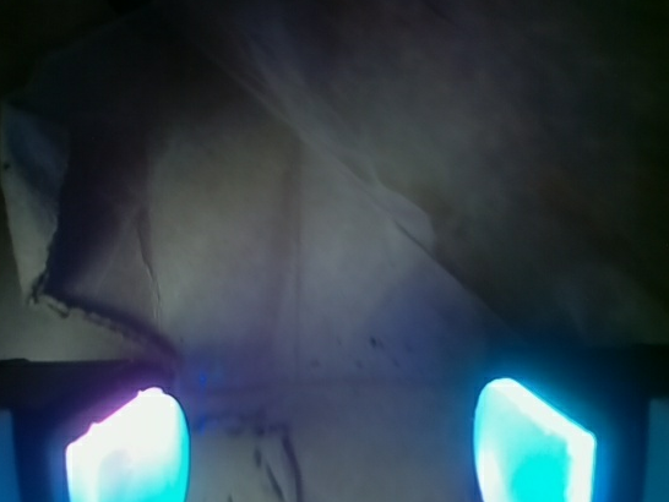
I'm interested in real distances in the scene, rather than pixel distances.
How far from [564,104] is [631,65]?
2.1cm

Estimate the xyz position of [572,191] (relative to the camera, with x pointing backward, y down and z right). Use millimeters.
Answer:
(-86, -13, 51)

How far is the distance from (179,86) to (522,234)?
0.259ft

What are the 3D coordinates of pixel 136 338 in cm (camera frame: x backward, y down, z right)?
(-8.1, 1.8, -4.1)

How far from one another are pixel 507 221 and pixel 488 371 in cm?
3.2

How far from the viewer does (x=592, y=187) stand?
8.6 cm

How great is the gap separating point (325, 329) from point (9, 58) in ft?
0.312

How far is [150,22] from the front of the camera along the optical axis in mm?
83

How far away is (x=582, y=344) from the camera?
85 mm

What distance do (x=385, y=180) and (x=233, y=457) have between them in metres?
0.066

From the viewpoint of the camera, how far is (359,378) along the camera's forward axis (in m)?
0.084

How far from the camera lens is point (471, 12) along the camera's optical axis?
0.283 ft

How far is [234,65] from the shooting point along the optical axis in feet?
0.276

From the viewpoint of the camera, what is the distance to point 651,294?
86 mm

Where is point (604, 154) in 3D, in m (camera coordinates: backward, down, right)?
(-0.086, -0.021, 0.059)

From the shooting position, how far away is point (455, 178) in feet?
0.279

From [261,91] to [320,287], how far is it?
43 millimetres

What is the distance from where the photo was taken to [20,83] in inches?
3.26
